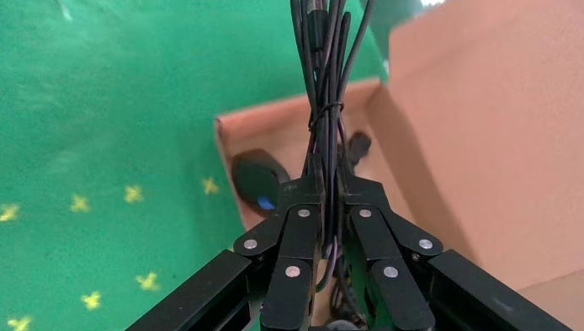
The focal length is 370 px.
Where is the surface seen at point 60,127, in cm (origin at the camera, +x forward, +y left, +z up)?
(33.5, 20.7, 3.4)

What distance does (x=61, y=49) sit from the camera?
36.2cm

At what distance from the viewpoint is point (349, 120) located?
0.41 metres

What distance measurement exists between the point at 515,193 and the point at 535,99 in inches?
3.27

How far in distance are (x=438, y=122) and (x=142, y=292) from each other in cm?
29.6

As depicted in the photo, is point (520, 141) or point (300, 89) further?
point (300, 89)

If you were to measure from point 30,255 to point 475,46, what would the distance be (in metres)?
0.41

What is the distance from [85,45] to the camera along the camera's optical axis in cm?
37.0

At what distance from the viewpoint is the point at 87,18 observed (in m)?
0.38

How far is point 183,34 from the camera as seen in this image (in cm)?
40.2

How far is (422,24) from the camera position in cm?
34.7

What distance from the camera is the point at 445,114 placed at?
33.3 cm

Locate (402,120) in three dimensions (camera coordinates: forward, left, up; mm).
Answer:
(355, -108, 44)

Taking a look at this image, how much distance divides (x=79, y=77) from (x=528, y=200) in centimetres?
42.3

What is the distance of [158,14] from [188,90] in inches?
3.90

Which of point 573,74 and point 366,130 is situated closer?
point 573,74

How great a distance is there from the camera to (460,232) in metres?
0.32

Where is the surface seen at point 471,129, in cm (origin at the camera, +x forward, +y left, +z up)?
(32.4, -16.2, 3.3)

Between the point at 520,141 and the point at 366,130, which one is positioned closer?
the point at 520,141

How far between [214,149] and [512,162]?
27.2 centimetres

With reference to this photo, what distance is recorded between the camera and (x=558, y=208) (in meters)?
0.29
